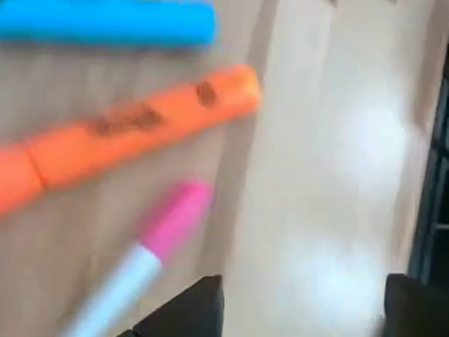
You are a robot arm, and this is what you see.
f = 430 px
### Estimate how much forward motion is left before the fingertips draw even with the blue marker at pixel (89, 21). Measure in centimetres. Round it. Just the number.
7

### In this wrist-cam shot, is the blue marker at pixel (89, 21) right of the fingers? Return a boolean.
False

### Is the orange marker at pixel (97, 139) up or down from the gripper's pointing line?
up

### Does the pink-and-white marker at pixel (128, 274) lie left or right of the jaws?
left

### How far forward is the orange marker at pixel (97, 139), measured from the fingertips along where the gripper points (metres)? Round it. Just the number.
0.07

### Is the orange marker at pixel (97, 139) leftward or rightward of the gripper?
left

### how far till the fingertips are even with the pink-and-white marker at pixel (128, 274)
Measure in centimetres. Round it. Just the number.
6

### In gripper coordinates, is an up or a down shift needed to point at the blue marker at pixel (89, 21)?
up

